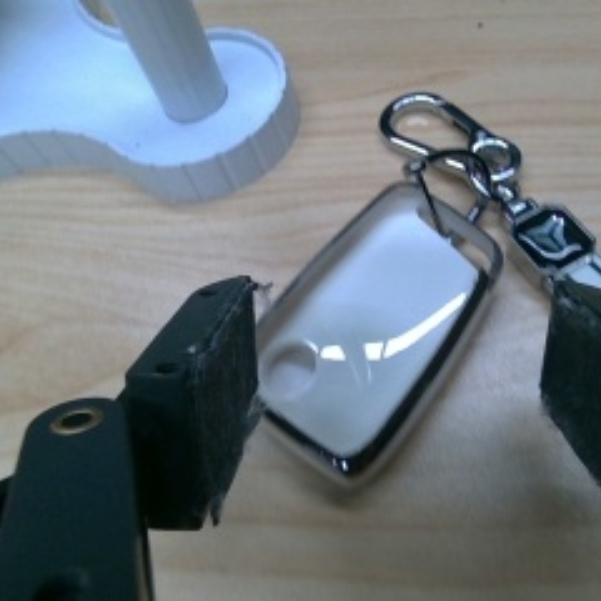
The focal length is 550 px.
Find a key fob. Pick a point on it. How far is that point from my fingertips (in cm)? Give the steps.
Where the fingertips would meet: pixel (400, 331), depth ≈ 11.2 cm
Key fob: pixel (379, 331), depth ≈ 11.9 cm
Forward = object depth - fingertip depth = 11.9 - 11.2 = 0.7 cm
Right of the fingertips ≈ -0.4 cm
Down from the fingertips ≈ 0.0 cm
Straight-line distance = √(forward² + right² + down²) = √(0.7² + (-0.4)² + 0.0²) = 0.8 cm
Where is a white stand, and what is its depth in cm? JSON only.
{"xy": [204, 138], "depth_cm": 15.5}
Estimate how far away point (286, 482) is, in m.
0.12
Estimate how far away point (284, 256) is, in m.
0.15
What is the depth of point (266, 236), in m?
0.15
